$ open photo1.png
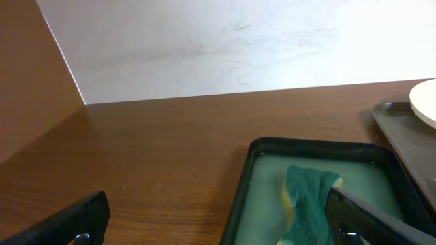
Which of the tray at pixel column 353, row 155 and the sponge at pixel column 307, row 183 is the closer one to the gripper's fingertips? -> sponge
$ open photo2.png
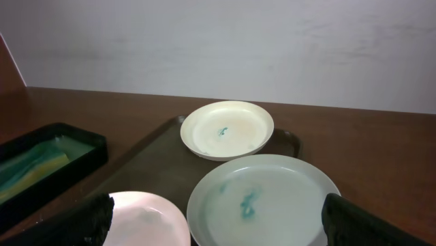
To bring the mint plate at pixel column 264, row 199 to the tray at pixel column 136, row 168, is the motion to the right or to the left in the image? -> left
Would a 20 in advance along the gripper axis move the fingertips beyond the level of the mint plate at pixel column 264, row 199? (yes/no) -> Yes
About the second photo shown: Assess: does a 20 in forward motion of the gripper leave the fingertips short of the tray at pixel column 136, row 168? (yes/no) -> No
